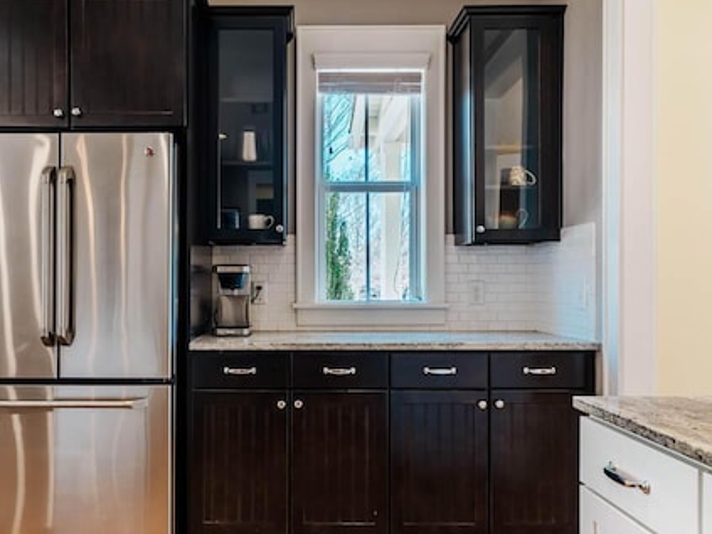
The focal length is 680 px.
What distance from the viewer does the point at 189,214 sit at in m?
2.85

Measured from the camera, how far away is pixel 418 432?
9.50 feet

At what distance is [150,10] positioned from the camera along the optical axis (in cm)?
280

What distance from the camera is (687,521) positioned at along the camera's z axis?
1.27 meters

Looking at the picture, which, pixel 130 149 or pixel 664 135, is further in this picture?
pixel 664 135

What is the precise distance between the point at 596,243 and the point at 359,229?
1.20m

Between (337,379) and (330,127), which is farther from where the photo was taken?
(330,127)

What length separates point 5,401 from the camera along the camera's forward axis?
261 centimetres

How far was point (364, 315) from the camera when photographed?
3535 millimetres

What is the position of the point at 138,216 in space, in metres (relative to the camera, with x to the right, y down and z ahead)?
(-0.87, -0.20, 2.67)

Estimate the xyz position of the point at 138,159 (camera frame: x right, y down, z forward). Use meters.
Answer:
(-0.87, -0.43, 2.67)

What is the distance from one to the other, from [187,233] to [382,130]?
1.31m

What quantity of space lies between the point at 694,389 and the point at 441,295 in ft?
4.32

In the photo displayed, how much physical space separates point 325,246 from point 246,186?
1.97ft

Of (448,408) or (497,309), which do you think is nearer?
(448,408)

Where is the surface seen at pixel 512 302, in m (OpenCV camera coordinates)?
(0.80, 0.19, 3.60)

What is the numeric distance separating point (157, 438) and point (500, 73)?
225cm

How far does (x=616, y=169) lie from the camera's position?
2782 millimetres

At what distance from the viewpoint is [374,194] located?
11.9ft

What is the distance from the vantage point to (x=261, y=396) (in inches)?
112

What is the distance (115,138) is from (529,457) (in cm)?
215
